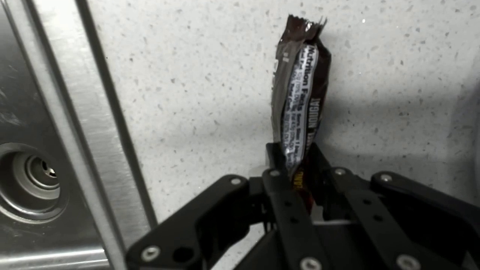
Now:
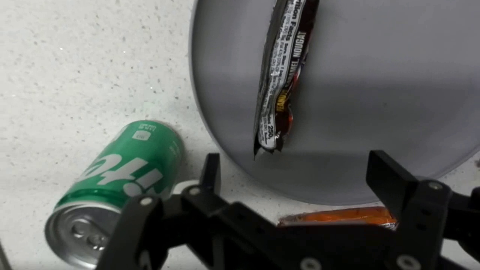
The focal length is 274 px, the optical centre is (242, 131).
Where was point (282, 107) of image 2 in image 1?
moved
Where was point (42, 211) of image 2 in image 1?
out of view
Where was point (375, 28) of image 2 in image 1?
out of view
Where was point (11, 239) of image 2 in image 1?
out of view
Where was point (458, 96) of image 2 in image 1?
out of view
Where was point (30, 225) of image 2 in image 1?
out of view
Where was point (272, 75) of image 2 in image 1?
moved
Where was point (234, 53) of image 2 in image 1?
out of view
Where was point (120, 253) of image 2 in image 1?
on the gripper
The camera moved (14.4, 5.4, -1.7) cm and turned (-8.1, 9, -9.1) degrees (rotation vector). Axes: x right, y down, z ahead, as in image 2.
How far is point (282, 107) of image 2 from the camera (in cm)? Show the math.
Match in image 1: it moved, so can't triangulate
Depth ≈ 20.2 cm
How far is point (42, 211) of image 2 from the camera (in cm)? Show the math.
Match in image 1: out of view, so can't triangulate
Depth ≈ 27.0 cm
